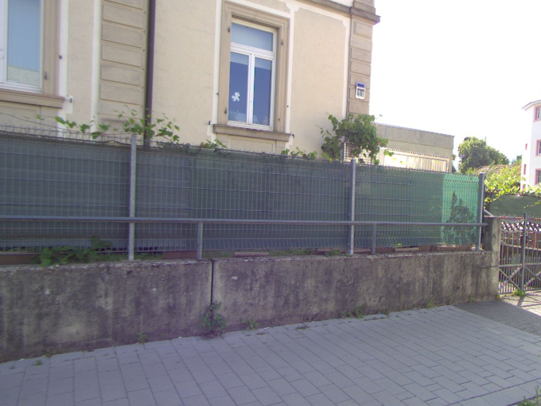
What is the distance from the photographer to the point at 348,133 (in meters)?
7.96

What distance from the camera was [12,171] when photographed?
352 centimetres

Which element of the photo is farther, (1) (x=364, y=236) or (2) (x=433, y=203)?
(2) (x=433, y=203)

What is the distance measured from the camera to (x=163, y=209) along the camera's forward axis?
4.04 m

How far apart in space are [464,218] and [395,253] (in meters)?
1.41

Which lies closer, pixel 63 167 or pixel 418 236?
pixel 63 167

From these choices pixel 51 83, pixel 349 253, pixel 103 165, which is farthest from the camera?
pixel 51 83

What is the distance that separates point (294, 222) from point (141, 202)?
167 cm

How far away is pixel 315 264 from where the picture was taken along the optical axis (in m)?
4.53

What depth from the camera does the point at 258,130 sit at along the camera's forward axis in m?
7.83

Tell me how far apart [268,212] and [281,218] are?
165 millimetres

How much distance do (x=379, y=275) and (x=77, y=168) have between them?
347cm

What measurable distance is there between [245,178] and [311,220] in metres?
0.92

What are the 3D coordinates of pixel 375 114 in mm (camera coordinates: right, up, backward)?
(2269, 1841, -8534)

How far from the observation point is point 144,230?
3981 millimetres

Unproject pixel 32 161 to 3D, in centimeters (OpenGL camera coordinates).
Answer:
(-199, 33, -358)

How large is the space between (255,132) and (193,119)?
3.84 feet

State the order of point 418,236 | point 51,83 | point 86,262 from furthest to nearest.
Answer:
point 51,83 > point 418,236 > point 86,262

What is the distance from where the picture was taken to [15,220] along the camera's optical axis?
11.7 ft

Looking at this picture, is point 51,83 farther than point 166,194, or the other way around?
point 51,83

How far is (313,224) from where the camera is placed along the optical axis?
4712 mm

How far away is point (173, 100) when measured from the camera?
724 centimetres

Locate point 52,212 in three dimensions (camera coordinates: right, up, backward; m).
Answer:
(-1.80, -0.08, -3.52)
